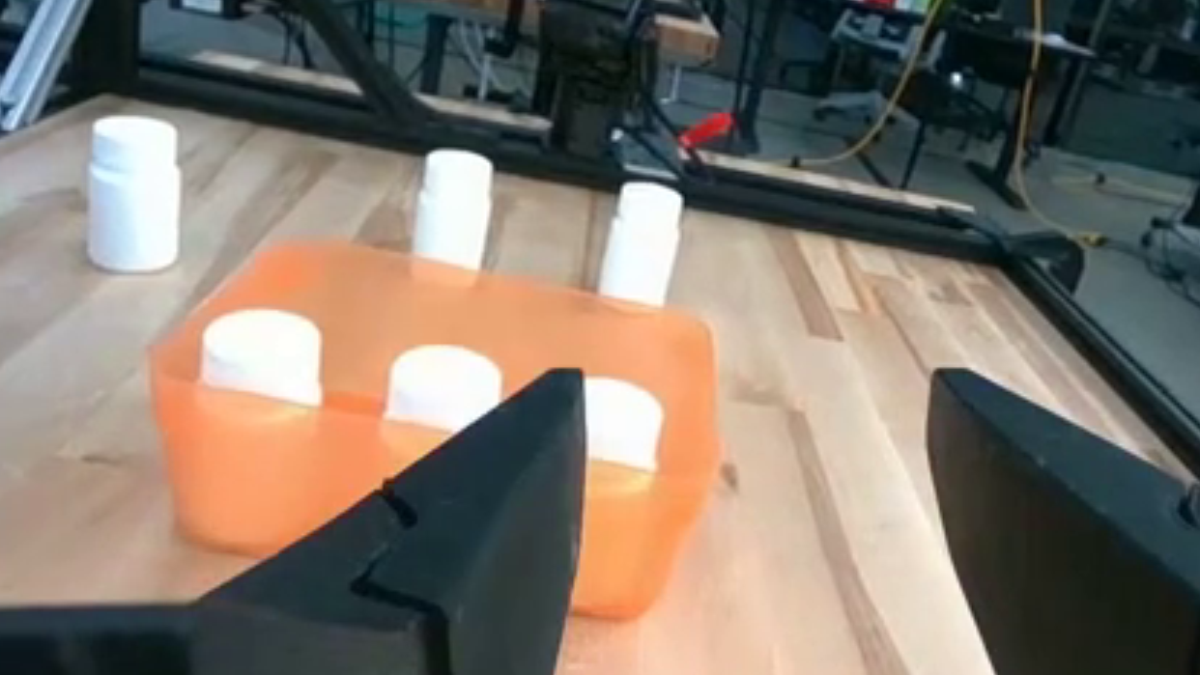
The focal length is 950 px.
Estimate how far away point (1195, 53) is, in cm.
409.9
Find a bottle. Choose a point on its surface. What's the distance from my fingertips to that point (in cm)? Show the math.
Where the fingertips would meet: at (779, 423), depth ≈ 10.9 cm
Bottle: at (131, 239), depth ≈ 46.8 cm
Ahead = object depth - fingertip depth = 46.8 - 10.9 = 35.9 cm
Right of the fingertips ≈ -28.8 cm
Down from the fingertips ≈ -3.0 cm
Total distance = sqrt(ahead^2 + right^2 + down^2) = sqrt(35.9^2 + (-28.8)^2 + (-3.0)^2) = 46.1 cm
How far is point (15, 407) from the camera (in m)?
0.358
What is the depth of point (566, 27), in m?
0.708
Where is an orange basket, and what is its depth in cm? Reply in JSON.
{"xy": [273, 464], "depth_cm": 29.4}
